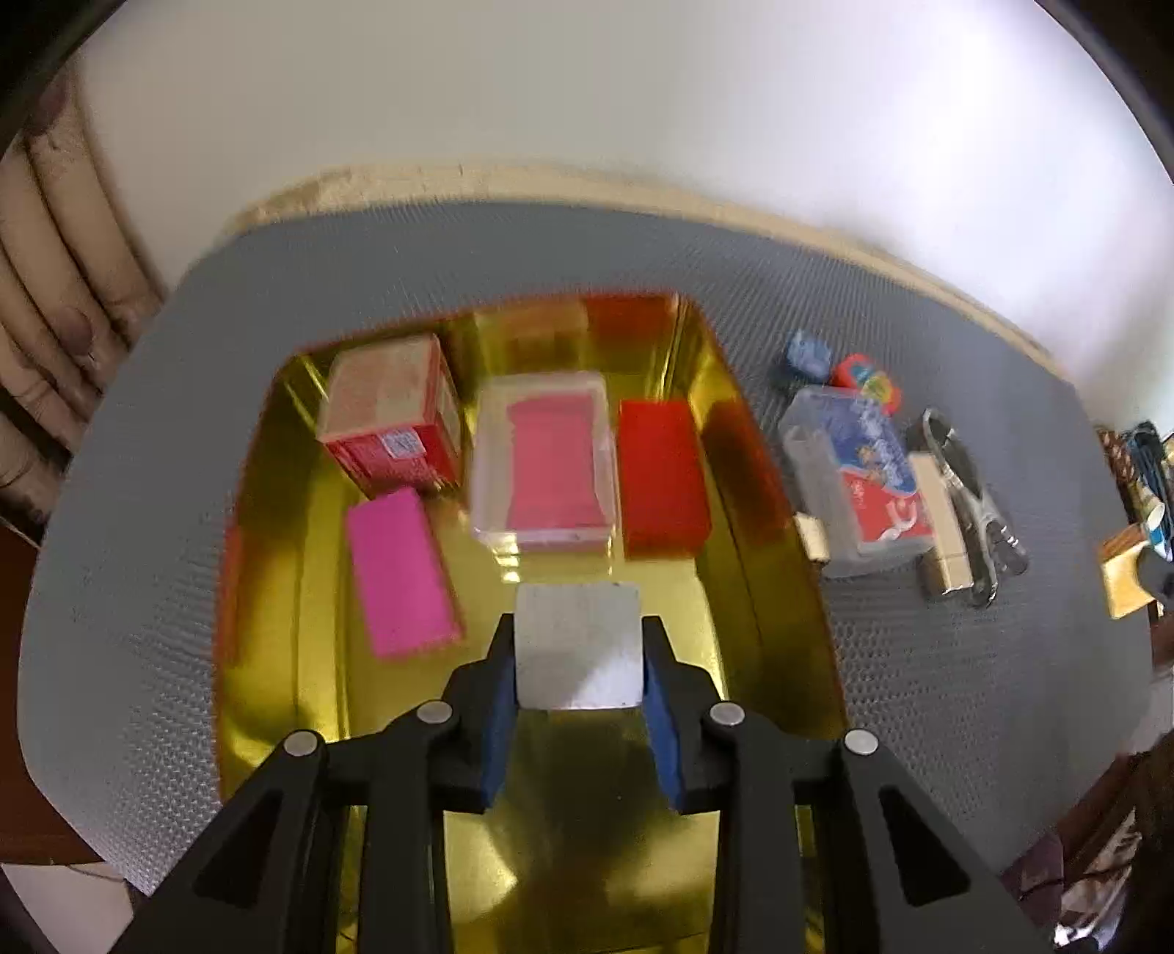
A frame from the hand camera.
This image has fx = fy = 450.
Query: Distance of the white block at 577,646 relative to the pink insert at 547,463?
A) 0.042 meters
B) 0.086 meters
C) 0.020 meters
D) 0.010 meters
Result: B) 0.086 meters
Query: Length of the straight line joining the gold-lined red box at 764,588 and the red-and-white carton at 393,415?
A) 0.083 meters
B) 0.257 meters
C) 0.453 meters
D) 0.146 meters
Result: D) 0.146 meters
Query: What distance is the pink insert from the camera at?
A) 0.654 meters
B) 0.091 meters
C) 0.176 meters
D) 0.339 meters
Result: C) 0.176 meters
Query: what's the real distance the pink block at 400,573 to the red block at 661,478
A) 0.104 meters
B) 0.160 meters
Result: A) 0.104 meters
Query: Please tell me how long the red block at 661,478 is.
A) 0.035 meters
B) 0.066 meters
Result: B) 0.066 meters
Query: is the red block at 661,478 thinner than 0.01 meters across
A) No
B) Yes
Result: A) No
